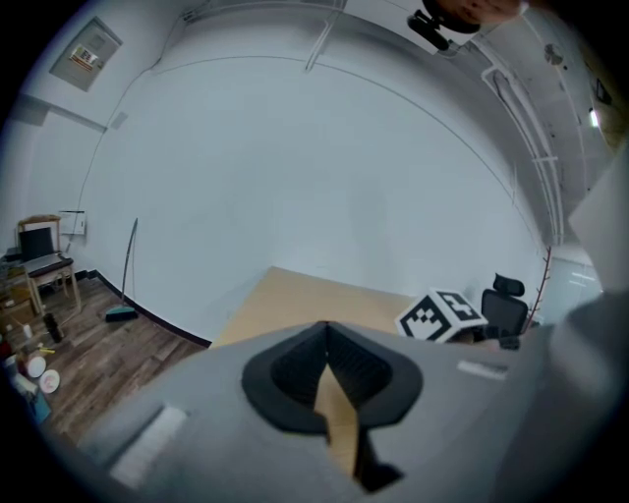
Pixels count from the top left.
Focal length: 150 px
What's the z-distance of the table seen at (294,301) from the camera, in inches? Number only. 18.1
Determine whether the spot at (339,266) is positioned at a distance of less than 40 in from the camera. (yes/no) yes
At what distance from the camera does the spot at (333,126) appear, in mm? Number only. 657
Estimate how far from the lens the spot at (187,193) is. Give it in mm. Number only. 613
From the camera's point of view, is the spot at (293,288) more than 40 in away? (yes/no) no
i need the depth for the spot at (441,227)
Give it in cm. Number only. 83.2
